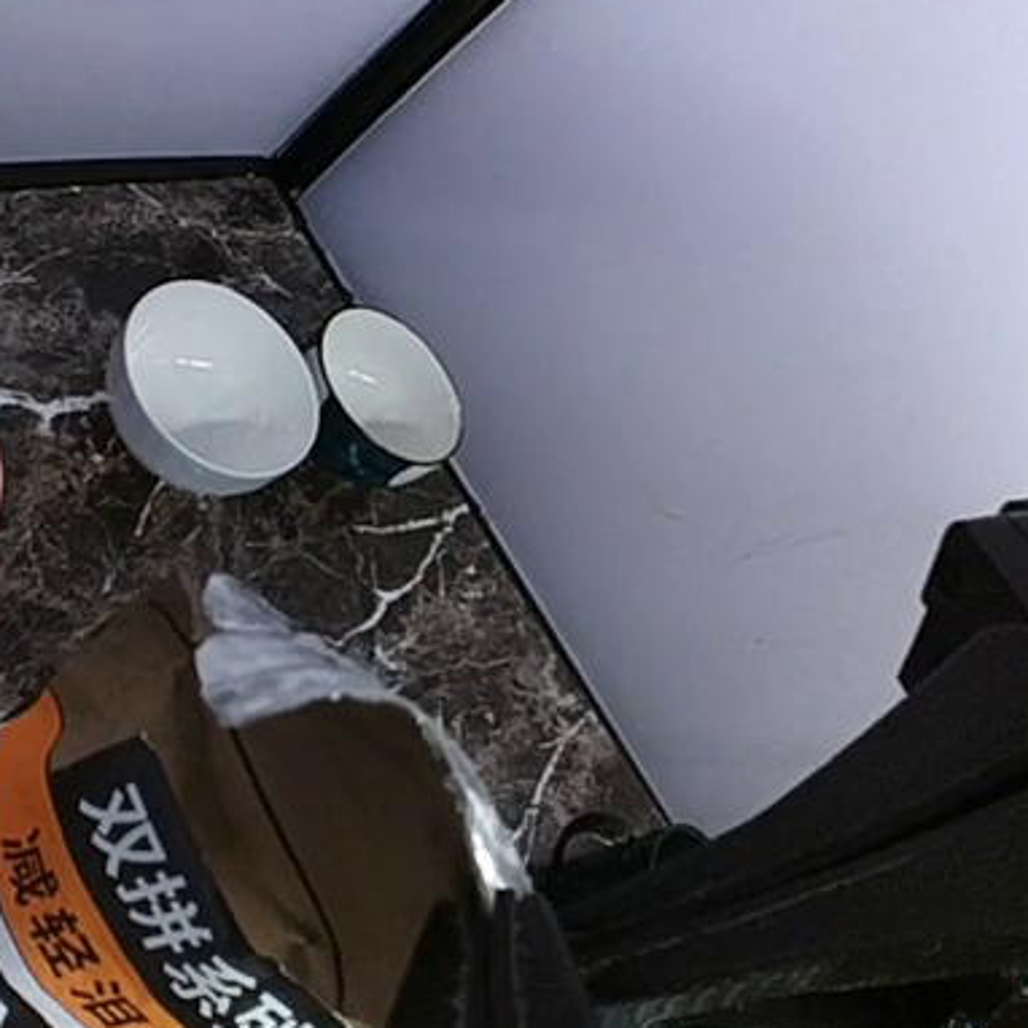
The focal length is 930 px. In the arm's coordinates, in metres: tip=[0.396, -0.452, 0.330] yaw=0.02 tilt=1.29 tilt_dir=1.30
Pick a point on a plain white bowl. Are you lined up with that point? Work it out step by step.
Plain white bowl: at (213, 399)
Going straight down, the gripper lands at: (335, 963)
Error right in the image ≈ 0.064 m, after correcting for the viewing angle (in raw pixels, the point is left of the landing spot)
Error up in the image ≈ 0.333 m
Image right, in the arm's axes = (cos(yaw), sin(yaw)) = (cos(0.02), sin(0.02)) = (1.000, 0.020)
Image up, in the arm's axes = (-sin(yaw), cos(yaw)) = (-0.020, 1.000)
Move = error right · image right + error up · image up = 0.064 · (1.000, 0.020) + 0.333 · (-0.020, 1.000) = (0.057, 0.334) m
Target = tip + move = (0.396, -0.452) + (0.057, 0.334) = (0.453, -0.118) m
Length of the move = √(0.057² + 0.334²) = 0.339 m
Lined up (within 0.02 m)? 0.339 ≥ 0.02, so no
